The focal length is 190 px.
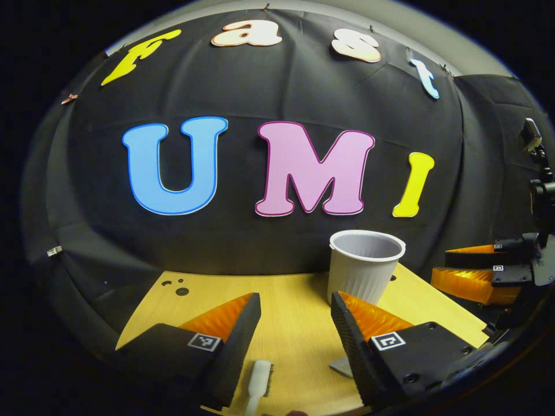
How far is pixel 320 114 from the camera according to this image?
0.421 metres

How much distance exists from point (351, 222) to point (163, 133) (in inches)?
24.63

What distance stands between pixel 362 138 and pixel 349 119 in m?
0.074

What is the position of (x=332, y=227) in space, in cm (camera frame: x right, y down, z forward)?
(16.9, 6.7, 54.5)

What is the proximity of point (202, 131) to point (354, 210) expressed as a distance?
49.4 cm

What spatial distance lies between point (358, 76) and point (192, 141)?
0.511m

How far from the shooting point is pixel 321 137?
446mm

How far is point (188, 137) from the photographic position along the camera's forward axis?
0.405m

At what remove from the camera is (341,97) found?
40.4 centimetres

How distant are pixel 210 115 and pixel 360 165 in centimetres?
43.6

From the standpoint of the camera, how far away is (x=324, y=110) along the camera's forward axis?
417 millimetres

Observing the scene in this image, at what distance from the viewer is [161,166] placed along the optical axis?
42.0 cm

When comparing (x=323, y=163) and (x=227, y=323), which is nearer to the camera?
(x=227, y=323)

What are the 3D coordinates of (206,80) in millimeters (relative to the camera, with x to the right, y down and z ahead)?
(-196, -378, 348)

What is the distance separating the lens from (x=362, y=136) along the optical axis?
0.452 metres

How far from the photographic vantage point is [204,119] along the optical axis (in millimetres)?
391

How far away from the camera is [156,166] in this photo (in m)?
0.415

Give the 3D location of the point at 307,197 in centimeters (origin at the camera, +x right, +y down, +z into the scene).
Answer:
(8.3, -3.3, 49.9)
